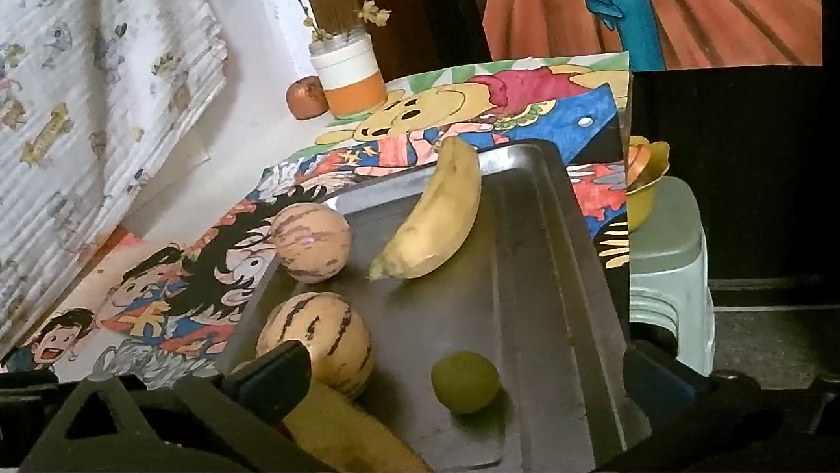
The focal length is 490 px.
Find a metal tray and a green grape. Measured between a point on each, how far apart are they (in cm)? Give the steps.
Metal tray: pixel (545, 235), depth: about 27.3 cm
Green grape: pixel (464, 381), depth: about 17.9 cm
Difference in the image plane: about 7.1 cm
Depth difference = 27.3 - 17.9 = 9.4 cm
Straight-line distance = sqrt(difference in the image plane^2 + depth difference^2) = sqrt(7.1^2 + 9.4^2) = 11.8 cm
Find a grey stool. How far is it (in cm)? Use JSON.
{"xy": [668, 274], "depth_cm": 65.4}
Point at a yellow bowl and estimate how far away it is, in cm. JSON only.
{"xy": [651, 172], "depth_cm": 66.0}
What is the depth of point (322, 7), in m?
0.63
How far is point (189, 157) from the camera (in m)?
0.54
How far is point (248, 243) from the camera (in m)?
0.38
